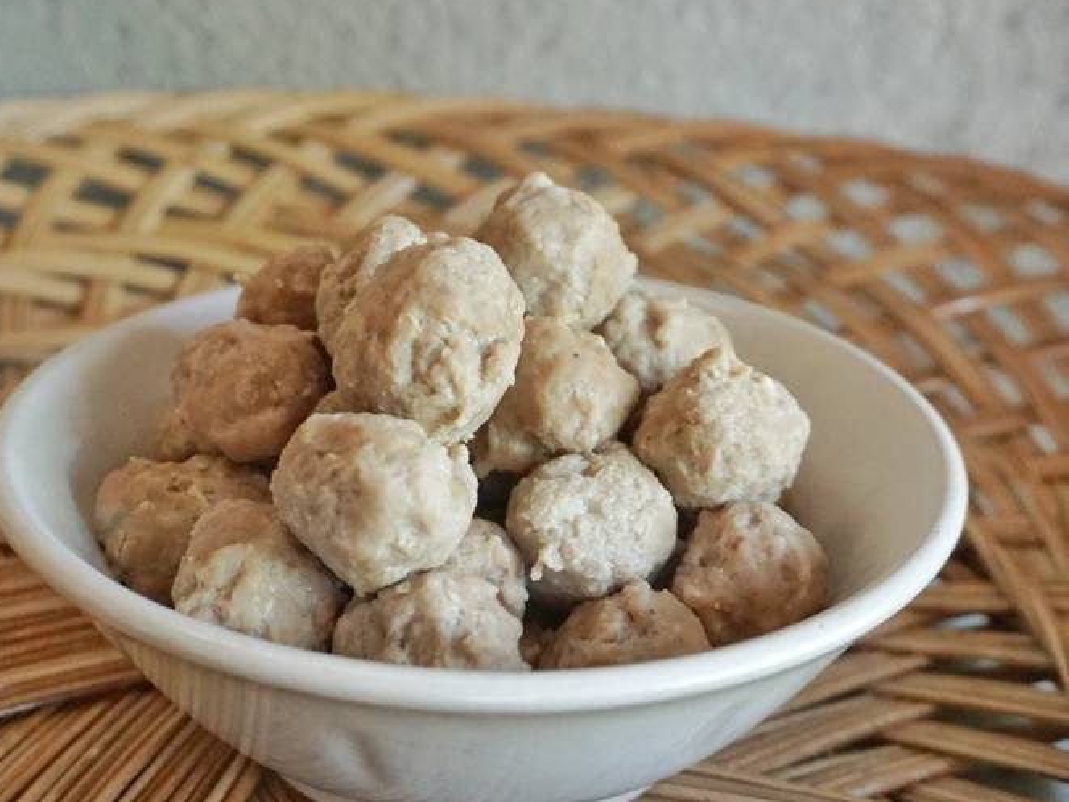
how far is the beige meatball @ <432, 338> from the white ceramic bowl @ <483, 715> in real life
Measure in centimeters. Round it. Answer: 7 cm
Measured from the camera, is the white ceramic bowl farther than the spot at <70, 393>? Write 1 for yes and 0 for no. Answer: 0
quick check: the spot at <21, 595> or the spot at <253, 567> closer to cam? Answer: The spot at <253, 567>
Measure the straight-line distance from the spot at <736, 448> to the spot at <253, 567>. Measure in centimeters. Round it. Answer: 9 cm
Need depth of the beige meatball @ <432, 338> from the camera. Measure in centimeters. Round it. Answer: 32 cm
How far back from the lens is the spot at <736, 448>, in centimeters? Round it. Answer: 35 cm
